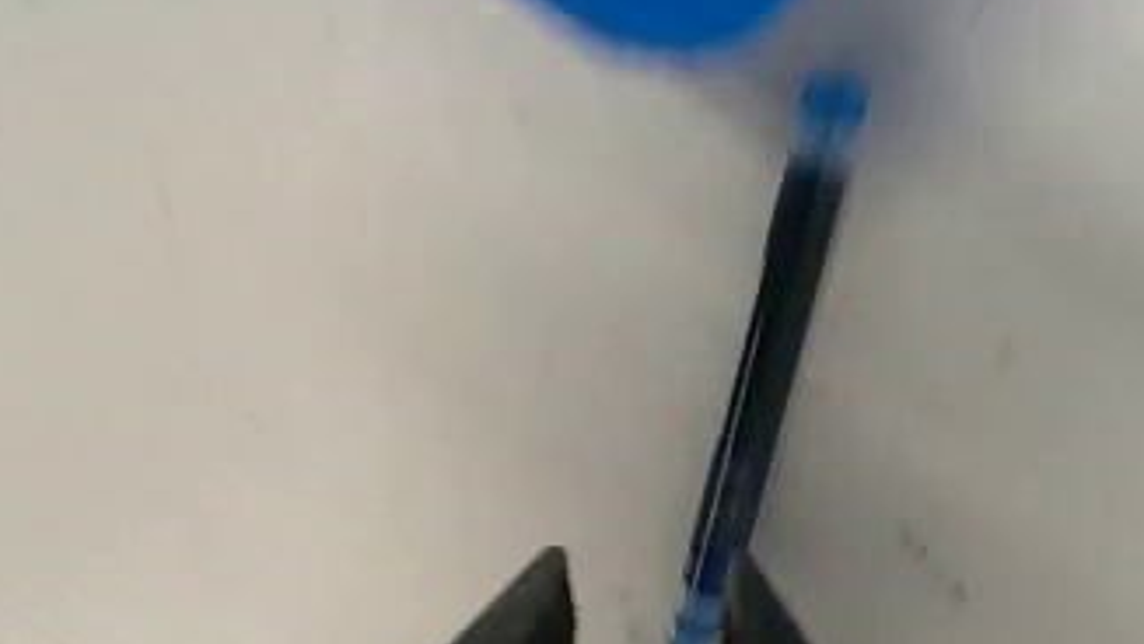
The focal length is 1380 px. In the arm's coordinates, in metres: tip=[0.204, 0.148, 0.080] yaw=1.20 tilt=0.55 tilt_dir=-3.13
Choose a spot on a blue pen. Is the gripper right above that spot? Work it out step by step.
Blue pen: at (809, 204)
Spot straight below the gripper: (770, 361)
Error right in the image ≈ 0.005 m
Error up in the image ≈ 0.026 m
Image right, in the arm's axes = (cos(yaw), sin(yaw)) = (cos(1.20), sin(1.20)) = (0.362, 0.932)
Image up, in the arm's axes = (-sin(yaw), cos(yaw)) = (-0.932, 0.362)
Move = error right · image right + error up · image up = 0.005 · (0.362, 0.932) + 0.026 · (-0.932, 0.362) = (-0.022, 0.014) m
Target = tip + move = (0.204, 0.148) + (-0.022, 0.014) = (0.182, 0.162) m
Length of the move = √((-0.022)² + 0.014²) = 0.026 m
Lined up (within 0.02 m)? 0.026 ≥ 0.02, so no
